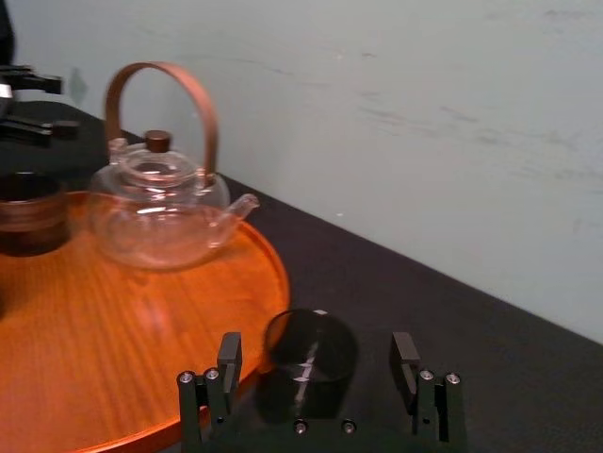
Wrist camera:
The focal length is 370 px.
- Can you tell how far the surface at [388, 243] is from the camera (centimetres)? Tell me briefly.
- The depth is 50.6 cm.
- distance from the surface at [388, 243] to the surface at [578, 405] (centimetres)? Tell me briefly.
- Looks like 26.1 cm.
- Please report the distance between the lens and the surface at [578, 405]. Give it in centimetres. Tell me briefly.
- Around 31.6 cm.
